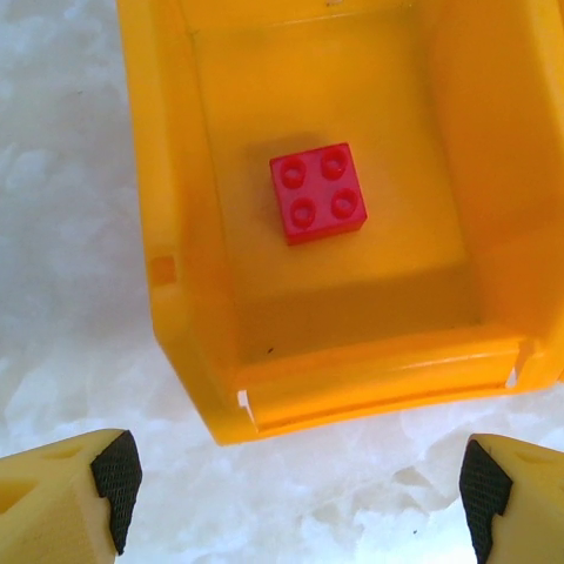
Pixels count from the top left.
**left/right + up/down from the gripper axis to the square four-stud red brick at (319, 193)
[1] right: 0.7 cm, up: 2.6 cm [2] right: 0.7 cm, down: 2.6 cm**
[1]

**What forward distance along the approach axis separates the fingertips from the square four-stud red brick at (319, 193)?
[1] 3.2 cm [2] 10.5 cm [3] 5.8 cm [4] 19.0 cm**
[2]

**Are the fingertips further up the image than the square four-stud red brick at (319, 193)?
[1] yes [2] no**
[2]

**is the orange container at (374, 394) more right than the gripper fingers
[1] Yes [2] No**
[1]

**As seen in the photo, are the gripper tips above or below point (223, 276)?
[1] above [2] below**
[2]

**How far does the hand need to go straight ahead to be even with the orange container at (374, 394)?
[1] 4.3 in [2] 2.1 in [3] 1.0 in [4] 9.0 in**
[2]

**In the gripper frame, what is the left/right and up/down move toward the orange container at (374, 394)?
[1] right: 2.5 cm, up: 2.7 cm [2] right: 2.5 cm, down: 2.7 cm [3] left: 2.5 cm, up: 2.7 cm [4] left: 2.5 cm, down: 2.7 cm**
[2]

